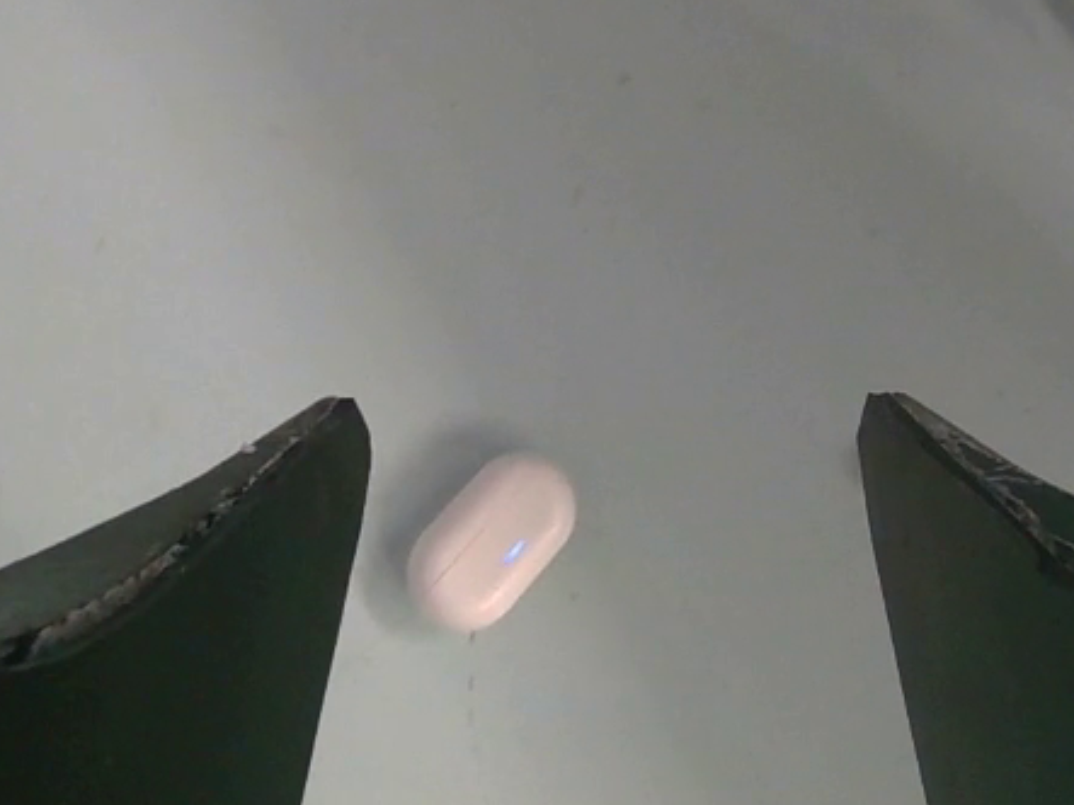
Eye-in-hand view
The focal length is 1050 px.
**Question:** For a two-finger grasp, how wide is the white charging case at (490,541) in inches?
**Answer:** 1.6

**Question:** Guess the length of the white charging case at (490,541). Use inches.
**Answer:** 2.6

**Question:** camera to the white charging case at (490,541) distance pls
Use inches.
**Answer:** 14.1

